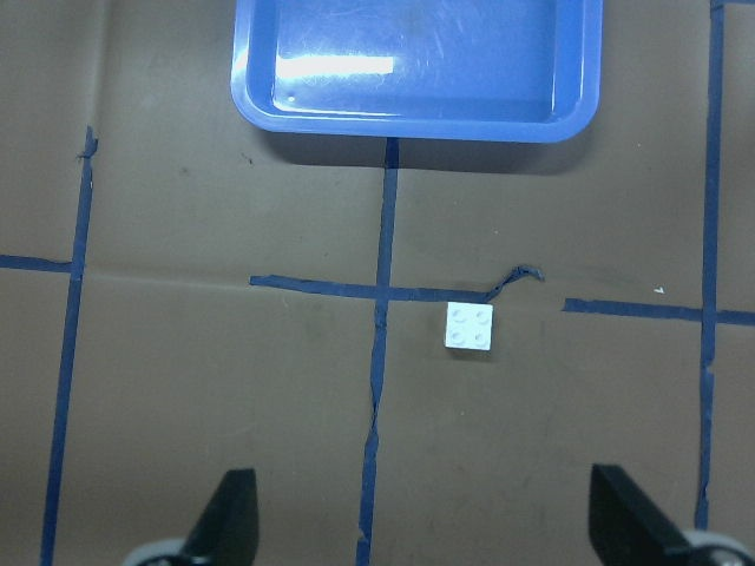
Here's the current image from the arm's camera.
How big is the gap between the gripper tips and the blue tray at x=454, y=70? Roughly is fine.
around 35 cm
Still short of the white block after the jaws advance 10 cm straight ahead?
yes
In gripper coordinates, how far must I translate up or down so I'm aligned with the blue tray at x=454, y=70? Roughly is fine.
19 cm up
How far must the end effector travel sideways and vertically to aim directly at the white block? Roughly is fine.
5 cm right and 1 cm up
